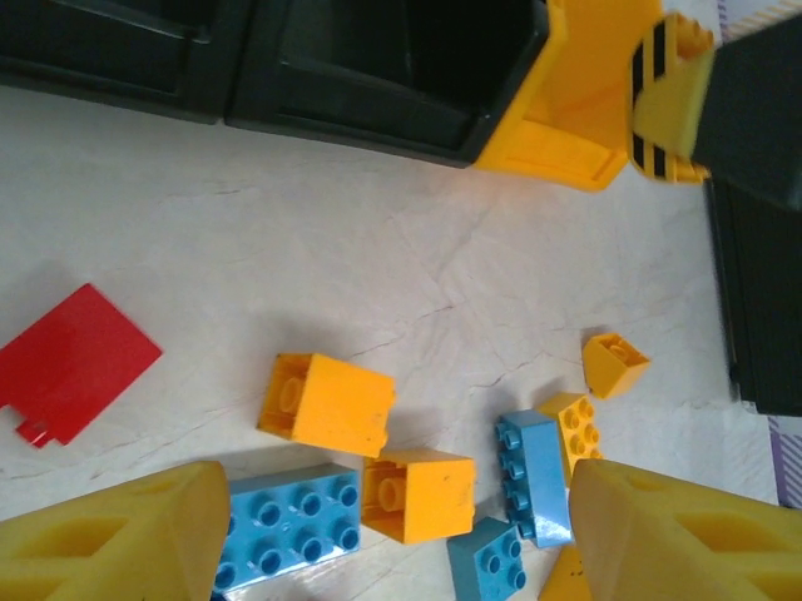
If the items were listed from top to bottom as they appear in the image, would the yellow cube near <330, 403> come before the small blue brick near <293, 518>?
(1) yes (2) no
1
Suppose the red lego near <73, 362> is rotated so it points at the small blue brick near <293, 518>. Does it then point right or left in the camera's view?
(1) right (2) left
1
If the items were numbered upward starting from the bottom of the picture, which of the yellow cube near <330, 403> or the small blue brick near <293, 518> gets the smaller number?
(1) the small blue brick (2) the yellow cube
1
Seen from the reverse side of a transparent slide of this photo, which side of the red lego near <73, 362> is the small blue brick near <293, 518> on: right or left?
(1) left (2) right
1
